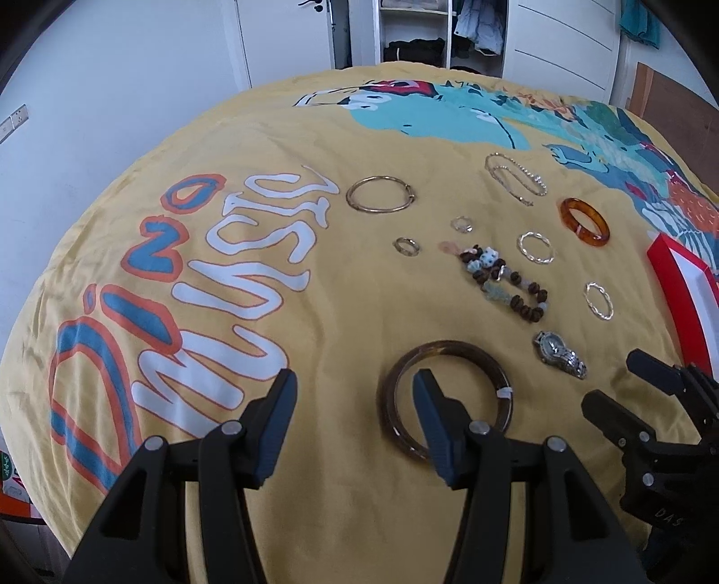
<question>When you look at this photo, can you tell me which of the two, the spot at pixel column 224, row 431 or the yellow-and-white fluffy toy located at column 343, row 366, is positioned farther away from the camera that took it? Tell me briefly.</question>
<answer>I can't tell, because I don't see any yellow-and-white fluffy toy.</answer>
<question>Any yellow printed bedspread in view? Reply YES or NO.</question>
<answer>YES</answer>
